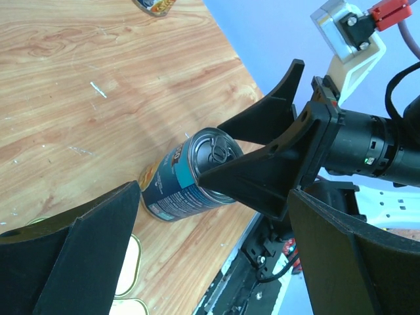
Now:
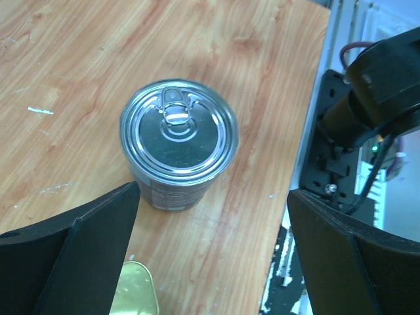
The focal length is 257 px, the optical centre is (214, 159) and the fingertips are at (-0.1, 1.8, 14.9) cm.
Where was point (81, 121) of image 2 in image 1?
[123, 116]
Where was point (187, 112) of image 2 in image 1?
[224, 156]
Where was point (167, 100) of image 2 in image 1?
[217, 143]
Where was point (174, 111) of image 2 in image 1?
[218, 151]
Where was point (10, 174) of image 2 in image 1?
[52, 119]
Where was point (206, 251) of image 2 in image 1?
[165, 261]
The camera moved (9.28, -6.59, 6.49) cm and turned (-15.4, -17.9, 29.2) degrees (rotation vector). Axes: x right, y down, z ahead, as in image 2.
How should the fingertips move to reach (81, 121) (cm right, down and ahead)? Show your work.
Match in image 1: (123, 116)
Lens distortion: small
Corrected for the turn = (123, 116) rotated by (15.4, 17.9, -29.2) degrees = (175, 80)
Disparity in x = 175 - 81 = 94 px
Pixels from centre = 175 - 214 = -39 px
Depth = (focal length * move right - pixels from centre * move ahead) / disparity = (257 * 9.28 - (-39) * 6.49) / 94 = (2384.96 - (-253.11)) / 94 = 2638.07 / 94 = 28.1 cm
Right of the camera = (x - centre x) * depth / focal length = (81 - 214) * 28.1 / 257 = -14.5 cm
Down from the camera = (y - centre y) * depth / focal length = (121 - 159) * 28.1 / 257 = -4.2 cm
Offset = (right, down, depth) - fingertips = (-14.5, -4.2, 28.1) - (-0.1, 1.8, 14.9) = (-14.4, -6.0, 13.2) cm
Between the fingers? no
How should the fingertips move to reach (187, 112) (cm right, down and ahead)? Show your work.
Match in image 1: (224, 156)
Lens distortion: small
Corrected for the turn = (224, 156) rotated by (15.4, 17.9, -29.2) degrees = (285, 58)
Disparity in x = 285 - 187 = 98 px
Pixels from centre = 285 - 214 = 71 px
Depth = (focal length * move right - pixels from centre * move ahead) / disparity = (257 * 9.28 - 71 * 6.49) / 98 = (2384.96 - 460.79) / 98 = 1924.17 / 98 = 19.6 cm
Right of the camera = (x - centre x) * depth / focal length = (187 - 214) * 19.6 / 257 = -2.1 cm
Down from the camera = (y - centre y) * depth / focal length = (112 - 159) * 19.6 / 257 = -3.6 cm
Offset = (right, down, depth) - fingertips = (-2.1, -3.6, 19.6) - (-0.1, 1.8, 14.9) = (-2.0, -5.4, 4.7) cm
Between the fingers? no
